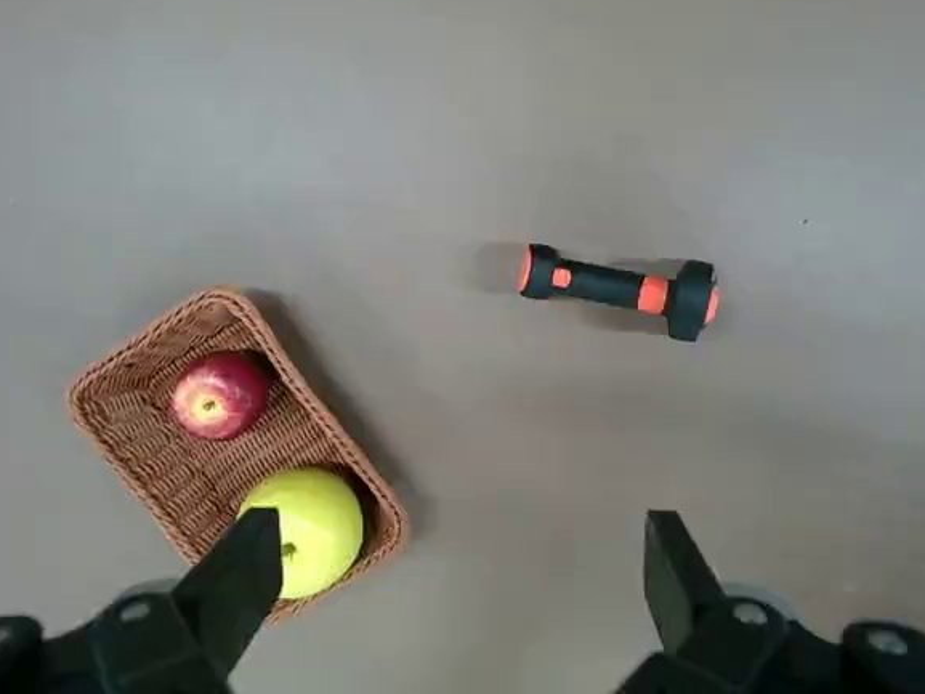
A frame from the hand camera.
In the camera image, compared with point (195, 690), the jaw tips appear higher.
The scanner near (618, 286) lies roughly 41.8 centimetres from the fingertips.
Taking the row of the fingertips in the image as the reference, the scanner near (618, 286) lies above it.
